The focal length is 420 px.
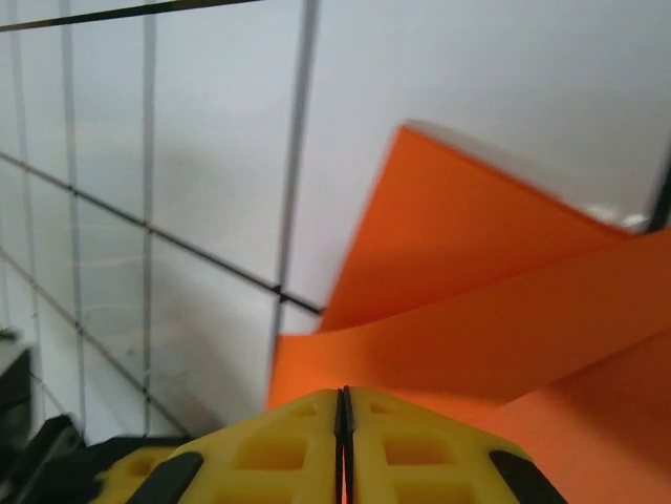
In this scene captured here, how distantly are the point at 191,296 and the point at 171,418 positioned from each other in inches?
3.12

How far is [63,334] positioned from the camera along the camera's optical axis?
12.73 inches

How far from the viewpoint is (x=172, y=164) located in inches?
7.37

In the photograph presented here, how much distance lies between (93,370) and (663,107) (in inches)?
13.18

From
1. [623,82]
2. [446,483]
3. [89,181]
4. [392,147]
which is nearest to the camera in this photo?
[446,483]

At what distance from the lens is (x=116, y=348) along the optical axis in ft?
0.848

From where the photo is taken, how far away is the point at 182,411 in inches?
8.43

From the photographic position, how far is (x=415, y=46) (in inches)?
4.17

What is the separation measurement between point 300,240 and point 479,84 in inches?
2.89

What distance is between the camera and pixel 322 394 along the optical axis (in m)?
0.085

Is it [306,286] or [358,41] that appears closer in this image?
[358,41]

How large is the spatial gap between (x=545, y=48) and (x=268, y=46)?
8.9 centimetres

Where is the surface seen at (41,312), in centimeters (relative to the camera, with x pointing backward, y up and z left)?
(-35.5, -4.8, 25.4)

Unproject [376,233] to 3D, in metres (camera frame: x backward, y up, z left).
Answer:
(-0.121, 0.007, -0.012)

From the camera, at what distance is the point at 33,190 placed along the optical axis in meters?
0.324

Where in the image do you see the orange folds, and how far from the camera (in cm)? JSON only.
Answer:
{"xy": [493, 305], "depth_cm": 9.5}

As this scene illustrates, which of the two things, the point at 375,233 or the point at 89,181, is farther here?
the point at 89,181

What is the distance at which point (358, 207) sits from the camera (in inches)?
4.92
